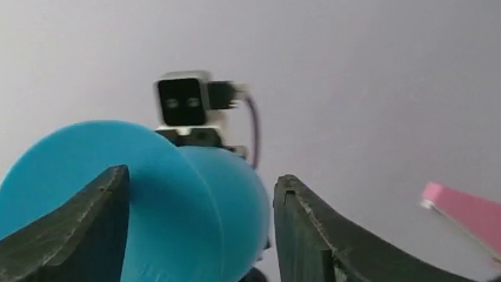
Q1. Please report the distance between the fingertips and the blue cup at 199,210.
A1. Something like 1.0 cm.

